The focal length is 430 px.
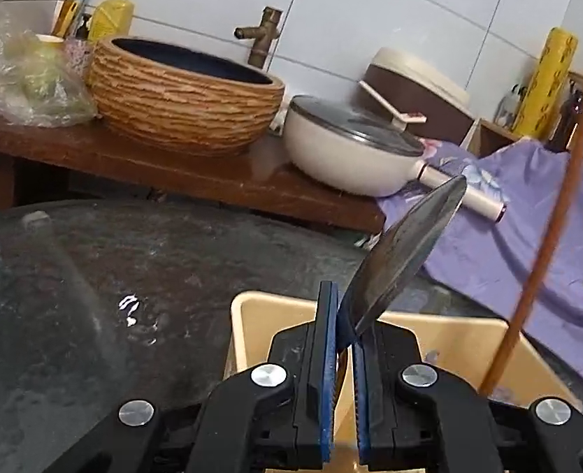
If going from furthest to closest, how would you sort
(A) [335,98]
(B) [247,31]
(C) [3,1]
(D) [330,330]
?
(A) [335,98], (B) [247,31], (C) [3,1], (D) [330,330]

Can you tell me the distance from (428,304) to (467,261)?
29.1 cm

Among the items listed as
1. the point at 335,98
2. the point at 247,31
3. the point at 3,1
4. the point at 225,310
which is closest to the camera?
the point at 225,310

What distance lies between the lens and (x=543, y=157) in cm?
97.9

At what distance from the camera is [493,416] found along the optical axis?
0.237 ft

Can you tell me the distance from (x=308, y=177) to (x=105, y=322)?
56.2 cm

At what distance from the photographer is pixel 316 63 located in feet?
3.511

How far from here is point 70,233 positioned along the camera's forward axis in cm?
41.9

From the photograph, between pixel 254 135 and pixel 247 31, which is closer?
pixel 254 135

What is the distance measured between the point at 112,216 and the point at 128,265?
9.5 centimetres

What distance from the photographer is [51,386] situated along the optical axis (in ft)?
0.840

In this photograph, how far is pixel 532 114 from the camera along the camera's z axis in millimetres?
1084

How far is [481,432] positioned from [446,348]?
0.144 m

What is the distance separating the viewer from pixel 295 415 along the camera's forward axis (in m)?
0.078

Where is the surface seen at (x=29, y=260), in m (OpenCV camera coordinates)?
(-0.252, 0.030, 0.356)

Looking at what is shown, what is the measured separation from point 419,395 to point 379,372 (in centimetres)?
1.1

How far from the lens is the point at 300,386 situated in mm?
84

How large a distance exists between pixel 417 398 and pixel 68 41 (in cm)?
98.1

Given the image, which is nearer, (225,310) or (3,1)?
(225,310)

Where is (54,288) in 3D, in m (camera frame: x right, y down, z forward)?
(-0.212, 0.052, 0.341)

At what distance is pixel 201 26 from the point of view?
3.154 feet

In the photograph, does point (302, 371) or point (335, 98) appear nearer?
point (302, 371)

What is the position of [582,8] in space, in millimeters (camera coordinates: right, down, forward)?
(963, -745, 1037)
